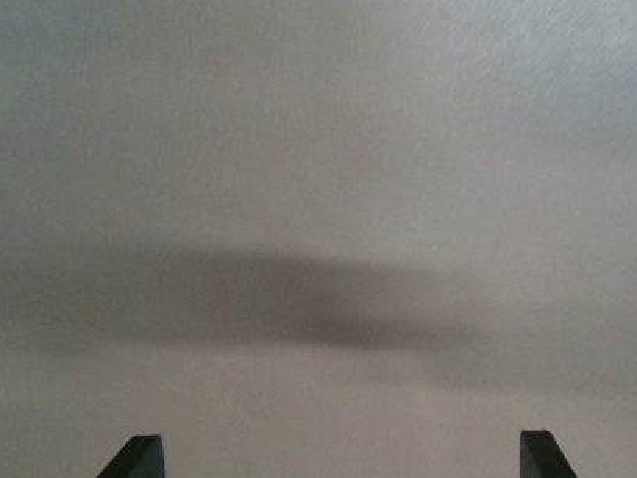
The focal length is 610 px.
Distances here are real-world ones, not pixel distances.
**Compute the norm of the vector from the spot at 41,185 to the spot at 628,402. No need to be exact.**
Around 0.23 metres

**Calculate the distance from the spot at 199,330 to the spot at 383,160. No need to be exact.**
Around 0.09 metres

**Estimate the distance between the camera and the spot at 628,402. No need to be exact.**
Around 0.23 metres

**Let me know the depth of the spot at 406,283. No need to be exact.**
Around 0.22 metres

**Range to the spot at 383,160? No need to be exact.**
Around 0.20 metres

